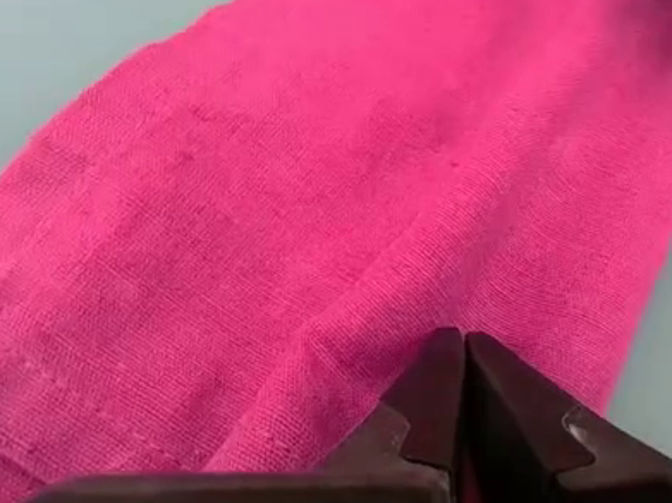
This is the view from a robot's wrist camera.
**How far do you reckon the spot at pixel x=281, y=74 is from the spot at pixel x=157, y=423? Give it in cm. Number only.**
8

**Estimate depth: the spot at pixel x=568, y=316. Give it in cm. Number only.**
11

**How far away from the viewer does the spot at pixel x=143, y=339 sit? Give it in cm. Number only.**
11

